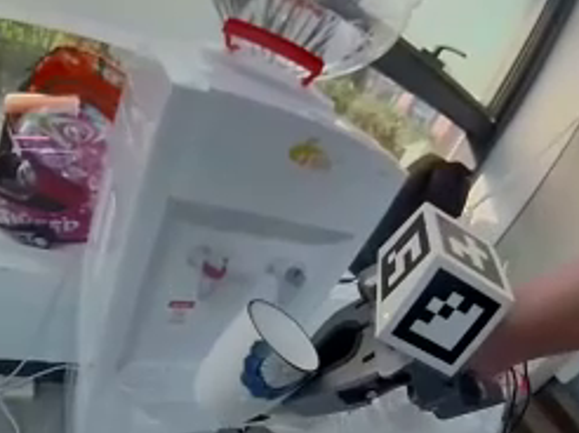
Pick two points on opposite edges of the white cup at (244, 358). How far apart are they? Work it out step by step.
Real span ~ 6.7 cm
Edges: (222, 336), (284, 398)
Apparent span = sqrt((284 - 222)**2 + (398 - 336)**2) = 88 px
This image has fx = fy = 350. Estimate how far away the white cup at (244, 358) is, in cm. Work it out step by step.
Distance from the camera = focal length * real span / apparent span = 350 * 6.7 / 88 = 26.6 cm
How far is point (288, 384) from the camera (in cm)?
25.5
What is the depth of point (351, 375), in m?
0.250
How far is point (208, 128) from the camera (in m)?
0.285
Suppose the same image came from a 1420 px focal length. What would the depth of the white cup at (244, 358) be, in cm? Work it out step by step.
Distance from the camera = focal length * real span / apparent span = 1420 * 6.7 / 88 = 108.1 cm
